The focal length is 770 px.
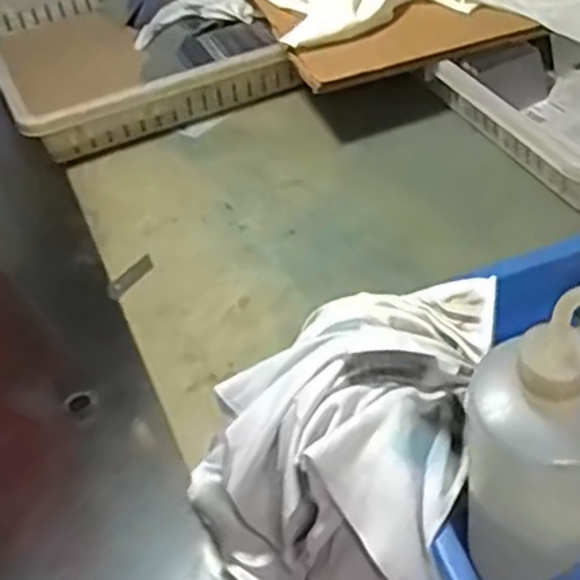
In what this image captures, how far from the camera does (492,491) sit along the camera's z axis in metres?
0.365

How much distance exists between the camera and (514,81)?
2.736ft

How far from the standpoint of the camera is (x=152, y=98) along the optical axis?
837 mm

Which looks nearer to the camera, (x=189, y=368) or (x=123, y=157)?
(x=189, y=368)

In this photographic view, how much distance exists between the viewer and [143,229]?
2.437ft

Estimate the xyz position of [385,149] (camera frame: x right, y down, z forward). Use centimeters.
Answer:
(10.1, -14.9, 80.7)

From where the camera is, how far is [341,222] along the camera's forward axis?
724 mm

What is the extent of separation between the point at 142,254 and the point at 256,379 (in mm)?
304

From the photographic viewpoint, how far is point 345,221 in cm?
72.5

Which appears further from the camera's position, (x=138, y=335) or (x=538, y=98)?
(x=538, y=98)

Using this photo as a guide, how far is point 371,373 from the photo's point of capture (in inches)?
16.54

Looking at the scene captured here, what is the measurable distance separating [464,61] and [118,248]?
0.406m

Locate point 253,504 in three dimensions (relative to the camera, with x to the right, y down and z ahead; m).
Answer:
(-0.018, 0.116, 0.446)

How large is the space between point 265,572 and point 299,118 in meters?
0.525

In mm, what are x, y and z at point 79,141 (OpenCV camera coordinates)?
(-219, -158, 837)

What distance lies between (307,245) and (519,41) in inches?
13.28

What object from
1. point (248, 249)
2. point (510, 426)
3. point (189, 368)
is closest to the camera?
point (510, 426)

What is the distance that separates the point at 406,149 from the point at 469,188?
104mm

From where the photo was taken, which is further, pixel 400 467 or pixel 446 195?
pixel 446 195

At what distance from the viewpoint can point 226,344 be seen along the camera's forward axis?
0.631 metres

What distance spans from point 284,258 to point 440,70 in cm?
27.0

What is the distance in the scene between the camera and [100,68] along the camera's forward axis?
3.965ft

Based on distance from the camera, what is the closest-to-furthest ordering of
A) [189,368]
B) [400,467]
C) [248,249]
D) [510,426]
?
1. [510,426]
2. [400,467]
3. [189,368]
4. [248,249]
